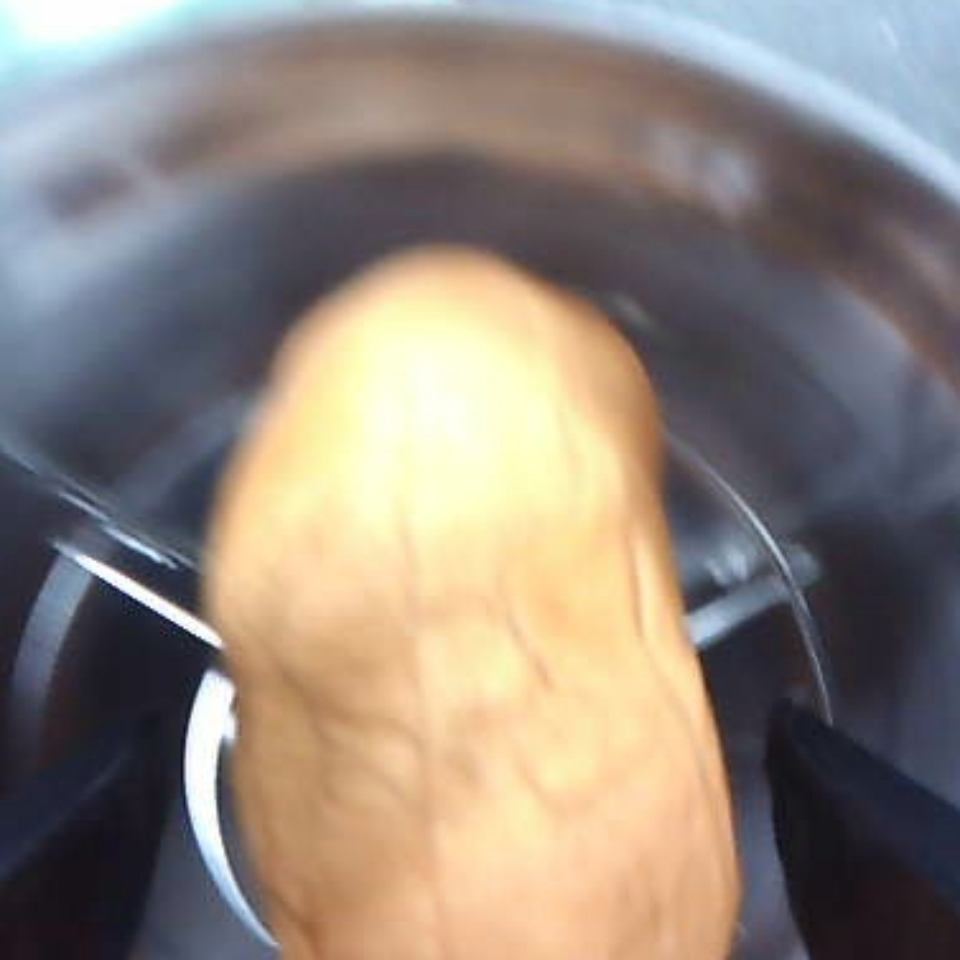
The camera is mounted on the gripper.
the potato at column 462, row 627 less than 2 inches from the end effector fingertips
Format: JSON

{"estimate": true}

